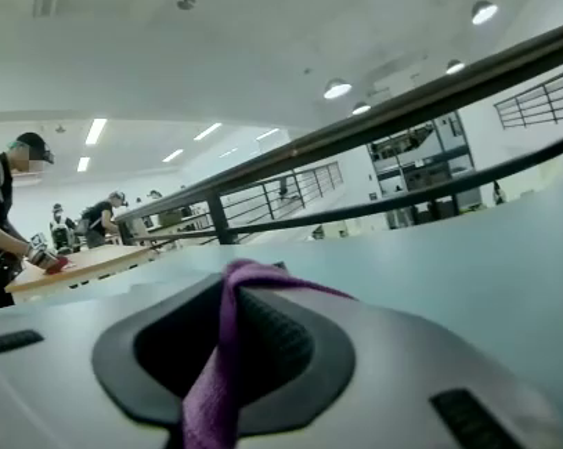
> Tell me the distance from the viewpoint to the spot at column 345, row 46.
The camera is 3.190 meters from the spot at column 345, row 46.
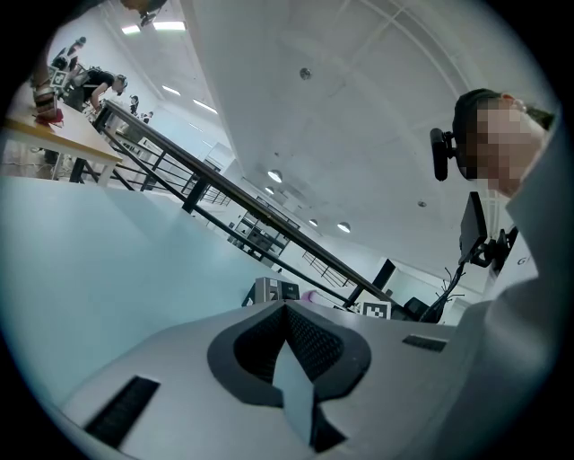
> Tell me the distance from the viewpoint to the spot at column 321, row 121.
The camera is 2.484 meters from the spot at column 321, row 121.
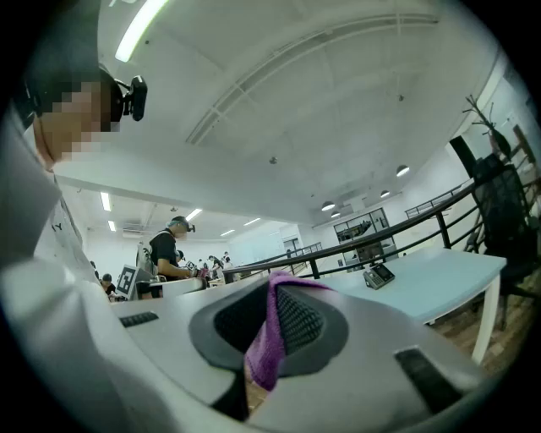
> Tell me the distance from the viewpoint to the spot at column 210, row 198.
The camera is 2.258 meters from the spot at column 210, row 198.
